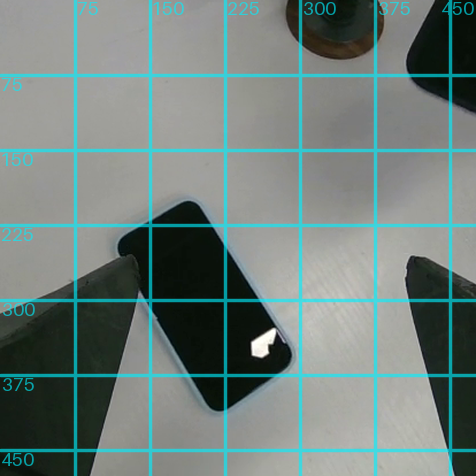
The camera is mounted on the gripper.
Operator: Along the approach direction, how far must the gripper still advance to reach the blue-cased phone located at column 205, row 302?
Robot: 77 millimeters
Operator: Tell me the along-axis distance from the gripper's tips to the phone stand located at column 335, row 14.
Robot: 319 millimeters
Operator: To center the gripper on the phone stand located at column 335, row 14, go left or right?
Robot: right
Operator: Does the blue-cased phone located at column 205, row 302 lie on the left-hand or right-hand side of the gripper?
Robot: left
